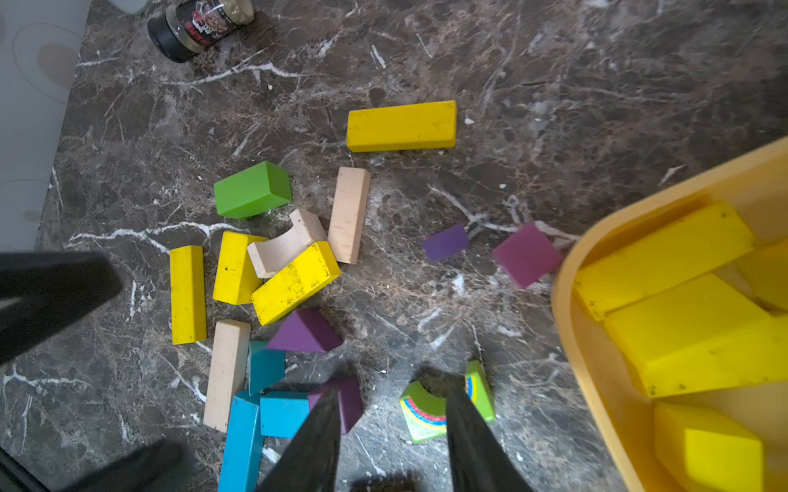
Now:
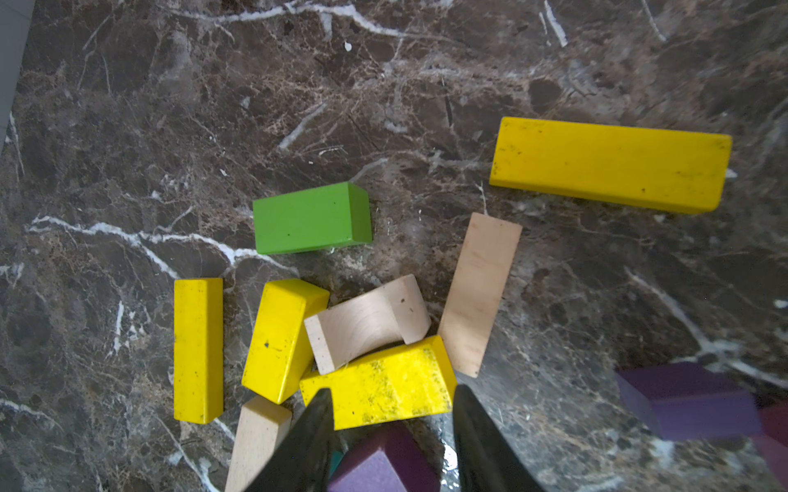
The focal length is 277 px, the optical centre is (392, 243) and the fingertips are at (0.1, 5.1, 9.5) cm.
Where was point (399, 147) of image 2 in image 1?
[303, 140]
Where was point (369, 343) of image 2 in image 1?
[290, 260]
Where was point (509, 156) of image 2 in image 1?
[354, 131]
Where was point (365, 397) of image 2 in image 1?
[286, 288]
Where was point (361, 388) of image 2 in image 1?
[284, 283]
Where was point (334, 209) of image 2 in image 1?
[259, 177]
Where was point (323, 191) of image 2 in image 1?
[252, 169]
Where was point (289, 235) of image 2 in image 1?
[235, 198]
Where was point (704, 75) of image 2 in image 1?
[452, 72]
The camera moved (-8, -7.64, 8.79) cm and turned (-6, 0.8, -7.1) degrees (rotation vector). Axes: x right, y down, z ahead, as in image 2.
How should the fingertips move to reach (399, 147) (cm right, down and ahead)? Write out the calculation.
In image 1: (303, 140)
Lens distortion: small
With the camera's turn undone = (303, 140) rotated by (6, -0.8, 7.1) degrees = (310, 94)
Parallax in x = 310 - 399 = -89 px
Pixels from centre = 310 - 392 = -82 px
Depth = (focal length × move right - pixels from centre × move ahead) / parallax = (277 × (-8) - (-82) × 8.79) / (-89) = (-2216 - (-720.78)) / (-89) = -1495.22 / (-89) = 16.8 cm
Right of the camera ≈ 0.4 cm
Down from the camera ≈ -5.5 cm
Offset = (right, down, depth) - fingertips = (0.4, -5.5, 16.8) - (0.1, 5.1, 9.5) = (0.3, -10.6, 7.3) cm
Between the fingers? no
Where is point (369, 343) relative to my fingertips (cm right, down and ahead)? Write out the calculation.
In image 1: (290, 260)
Lens distortion: small
With the camera's turn undone = (290, 260) rotated by (6, -0.8, 7.1) degrees = (286, 218)
Parallax in y = 218 - 343 = -125 px
Pixels from centre = 218 - 243 = -25 px
Depth = (focal length × move down - pixels from centre × move ahead) / parallax = (277 × (-7.64) - (-25) × 8.79) / (-125) = (-2116.28 - (-219.75)) / (-125) = -1896.53 / (-125) = 15.2 cm
Right of the camera ≈ -1.3 cm
Down from the camera ≈ 5.1 cm
Offset = (right, down, depth) - fingertips = (-1.3, 5.1, 15.2) - (0.1, 5.1, 9.5) = (-1.4, 0.0, 5.7) cm
Between the fingers? no
